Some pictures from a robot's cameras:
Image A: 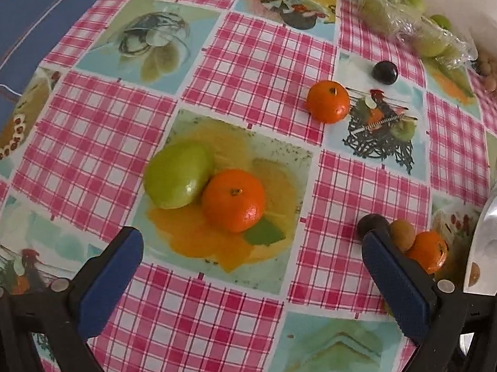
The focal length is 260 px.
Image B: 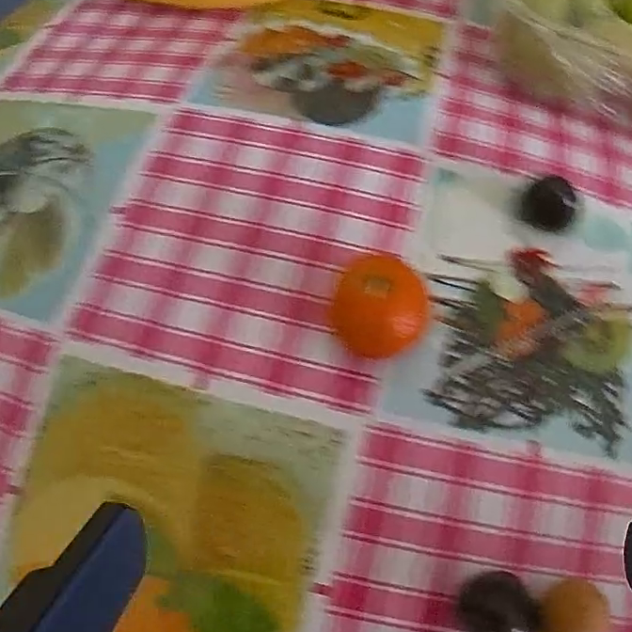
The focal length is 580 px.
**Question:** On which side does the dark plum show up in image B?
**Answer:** Right.

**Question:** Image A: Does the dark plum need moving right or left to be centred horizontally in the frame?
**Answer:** Left.

